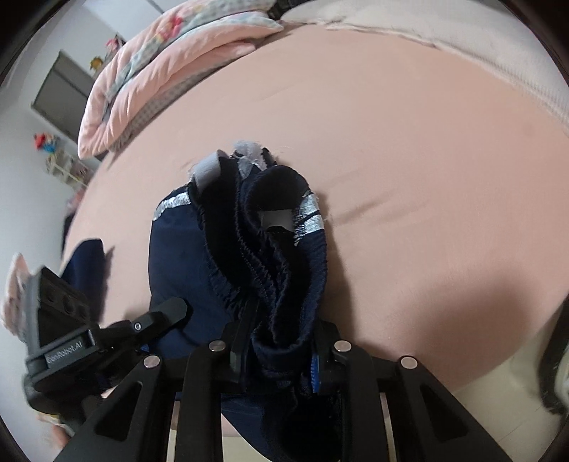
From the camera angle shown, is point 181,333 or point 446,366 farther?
point 181,333

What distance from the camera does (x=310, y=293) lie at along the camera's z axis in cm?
11.5

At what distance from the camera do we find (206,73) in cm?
58.6

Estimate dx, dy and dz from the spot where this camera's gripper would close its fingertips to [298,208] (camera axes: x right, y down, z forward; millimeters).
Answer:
(9, -63, 19)

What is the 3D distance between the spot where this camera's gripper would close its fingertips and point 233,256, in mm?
45

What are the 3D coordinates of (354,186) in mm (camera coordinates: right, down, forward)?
(53, -45, 156)

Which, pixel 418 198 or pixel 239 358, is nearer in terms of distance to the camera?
pixel 239 358

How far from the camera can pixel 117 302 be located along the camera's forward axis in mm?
248

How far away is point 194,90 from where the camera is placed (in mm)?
544

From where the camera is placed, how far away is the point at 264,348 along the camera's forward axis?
0.281 feet

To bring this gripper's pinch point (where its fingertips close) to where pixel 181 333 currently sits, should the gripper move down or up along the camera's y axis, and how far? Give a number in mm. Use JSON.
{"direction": "down", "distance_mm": 31}

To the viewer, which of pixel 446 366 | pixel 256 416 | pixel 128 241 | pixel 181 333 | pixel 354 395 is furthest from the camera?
pixel 128 241

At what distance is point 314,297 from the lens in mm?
111

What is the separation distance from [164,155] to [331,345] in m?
0.443

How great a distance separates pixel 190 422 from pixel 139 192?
428mm

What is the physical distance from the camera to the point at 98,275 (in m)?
0.285

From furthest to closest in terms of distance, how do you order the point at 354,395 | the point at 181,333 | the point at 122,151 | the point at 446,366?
the point at 122,151, the point at 181,333, the point at 446,366, the point at 354,395

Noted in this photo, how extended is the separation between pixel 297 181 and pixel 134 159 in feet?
2.008

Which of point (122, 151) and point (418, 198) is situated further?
point (122, 151)

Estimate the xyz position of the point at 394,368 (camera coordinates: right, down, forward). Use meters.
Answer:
(0.044, 0.049, 0.070)

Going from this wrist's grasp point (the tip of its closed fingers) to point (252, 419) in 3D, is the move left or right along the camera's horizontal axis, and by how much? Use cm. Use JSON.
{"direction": "left", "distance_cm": 2.2}

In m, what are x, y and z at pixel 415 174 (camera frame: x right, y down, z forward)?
(0.098, -0.053, 0.137)

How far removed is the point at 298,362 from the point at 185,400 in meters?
0.053

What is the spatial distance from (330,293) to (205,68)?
2.807 feet

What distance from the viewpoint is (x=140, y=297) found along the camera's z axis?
22.1 cm

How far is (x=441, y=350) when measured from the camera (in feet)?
0.295

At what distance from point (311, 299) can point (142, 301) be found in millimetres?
213
